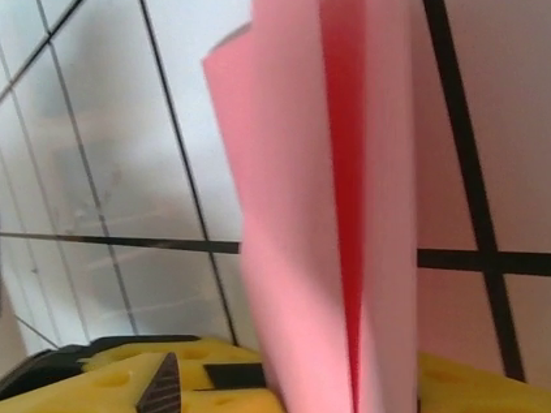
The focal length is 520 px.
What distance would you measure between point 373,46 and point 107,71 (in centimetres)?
13.4

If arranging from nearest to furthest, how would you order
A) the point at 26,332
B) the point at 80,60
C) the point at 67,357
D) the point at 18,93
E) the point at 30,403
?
the point at 30,403, the point at 67,357, the point at 80,60, the point at 18,93, the point at 26,332

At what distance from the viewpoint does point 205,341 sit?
7.07 inches

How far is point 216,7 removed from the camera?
130 millimetres

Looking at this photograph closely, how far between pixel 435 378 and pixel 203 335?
0.422ft

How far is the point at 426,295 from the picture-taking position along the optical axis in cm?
10.4

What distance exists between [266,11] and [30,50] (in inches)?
8.32

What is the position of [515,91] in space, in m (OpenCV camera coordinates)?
(0.037, -0.018, 0.079)

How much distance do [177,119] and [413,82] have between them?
9.1 centimetres

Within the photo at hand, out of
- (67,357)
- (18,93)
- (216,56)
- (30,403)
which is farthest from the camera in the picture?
(18,93)

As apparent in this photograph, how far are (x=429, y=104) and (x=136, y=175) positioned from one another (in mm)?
137

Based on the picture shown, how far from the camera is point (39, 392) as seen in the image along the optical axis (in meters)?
0.075

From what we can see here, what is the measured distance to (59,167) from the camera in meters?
0.283

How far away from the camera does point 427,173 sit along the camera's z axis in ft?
0.313

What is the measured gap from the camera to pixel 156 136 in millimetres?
177

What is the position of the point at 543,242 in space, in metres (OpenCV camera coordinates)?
(0.043, 0.006, 0.082)

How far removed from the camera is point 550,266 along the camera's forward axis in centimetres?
8.3

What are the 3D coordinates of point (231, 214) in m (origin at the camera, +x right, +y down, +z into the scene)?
(-0.013, 0.002, 0.154)

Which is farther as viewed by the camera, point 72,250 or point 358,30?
point 72,250

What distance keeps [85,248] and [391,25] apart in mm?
241

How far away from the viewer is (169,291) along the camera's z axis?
0.683 feet

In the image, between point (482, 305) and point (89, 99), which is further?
point (89, 99)
